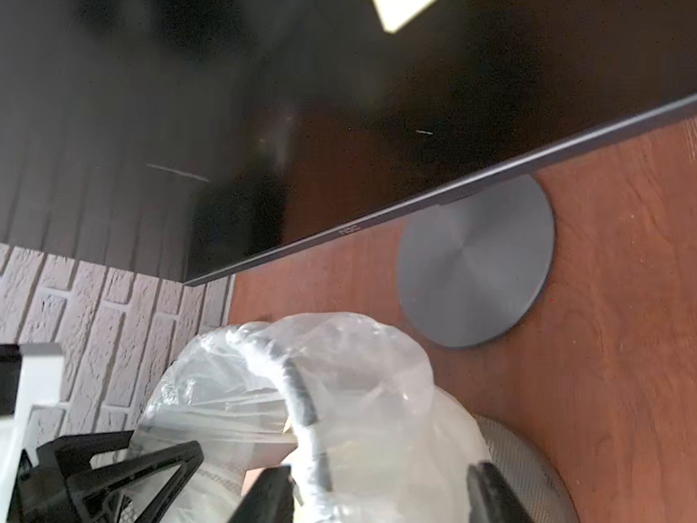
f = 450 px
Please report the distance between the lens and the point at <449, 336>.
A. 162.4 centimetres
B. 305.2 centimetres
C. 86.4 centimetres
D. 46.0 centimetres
D
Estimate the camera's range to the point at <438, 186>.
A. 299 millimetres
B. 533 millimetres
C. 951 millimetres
A
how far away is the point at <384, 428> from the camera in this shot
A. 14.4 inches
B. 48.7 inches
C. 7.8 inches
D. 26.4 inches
C
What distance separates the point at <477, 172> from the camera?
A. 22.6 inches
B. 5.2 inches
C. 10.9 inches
C
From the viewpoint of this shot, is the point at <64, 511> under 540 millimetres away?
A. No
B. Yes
B
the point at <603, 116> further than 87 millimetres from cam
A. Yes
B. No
A
